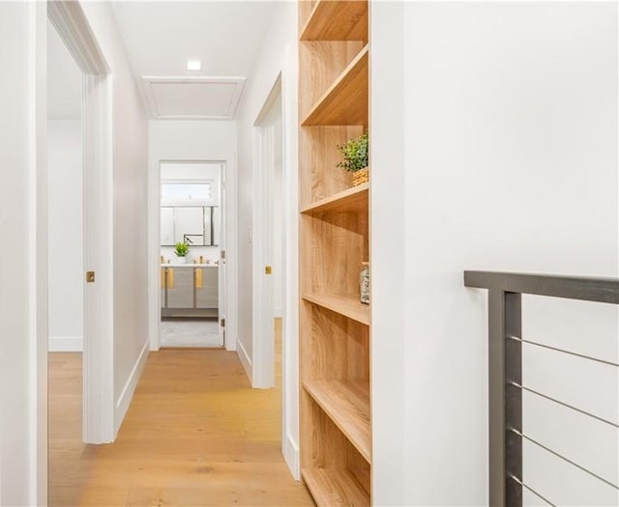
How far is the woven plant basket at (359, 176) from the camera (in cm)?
186.2
